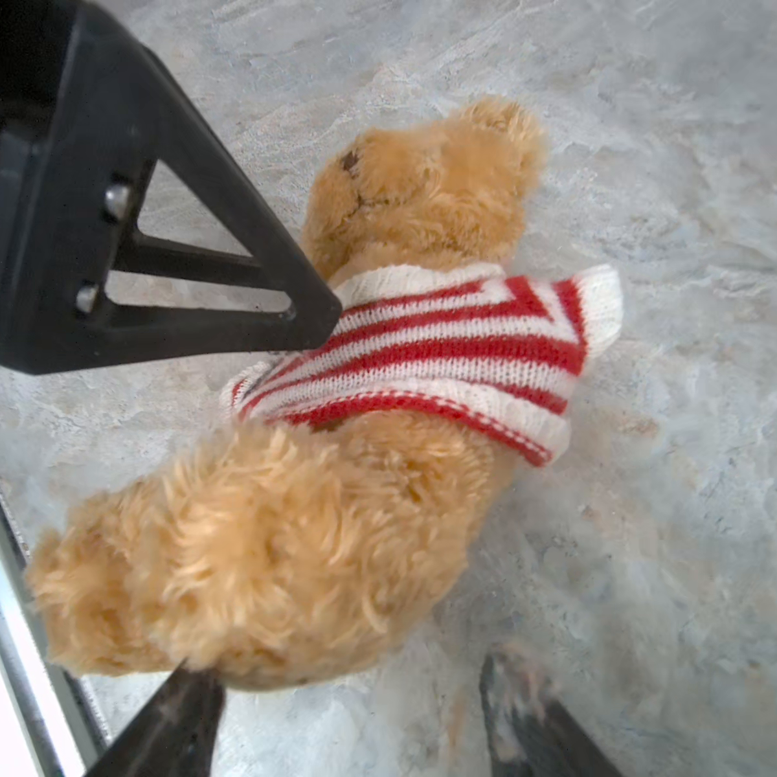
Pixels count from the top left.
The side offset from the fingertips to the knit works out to 45 mm to the right.
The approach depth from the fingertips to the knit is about 78 mm.
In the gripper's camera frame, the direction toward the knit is up.
